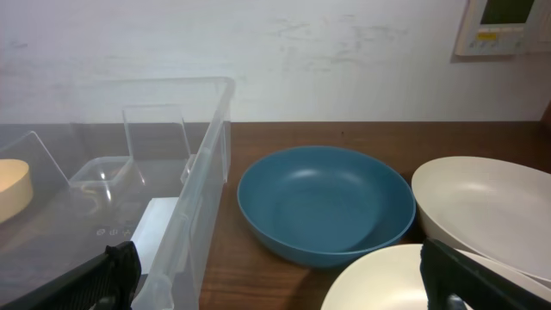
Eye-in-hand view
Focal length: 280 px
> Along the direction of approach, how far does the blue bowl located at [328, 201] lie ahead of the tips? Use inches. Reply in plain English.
The remaining forward travel before the fingers are even with the blue bowl located at [328, 201] is 9.6in.
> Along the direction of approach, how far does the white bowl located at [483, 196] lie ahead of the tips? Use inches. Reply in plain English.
The remaining forward travel before the fingers are even with the white bowl located at [483, 196] is 9.8in.
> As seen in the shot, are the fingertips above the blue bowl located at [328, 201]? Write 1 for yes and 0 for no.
0.
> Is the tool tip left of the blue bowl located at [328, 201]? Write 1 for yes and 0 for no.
1
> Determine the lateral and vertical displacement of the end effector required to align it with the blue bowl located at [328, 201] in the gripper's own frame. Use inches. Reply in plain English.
Aligning the claw with the blue bowl located at [328, 201] in the tool frame takes 2.9in to the right and 5.6in down.
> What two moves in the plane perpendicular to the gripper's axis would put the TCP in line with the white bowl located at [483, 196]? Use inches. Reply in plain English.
The sideways and vertical offset from the gripper's axis to the white bowl located at [483, 196] is 11.2in to the right and 5.4in down.
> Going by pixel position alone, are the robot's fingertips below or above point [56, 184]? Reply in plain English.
In the camera image, the robot's fingertips are below point [56, 184].
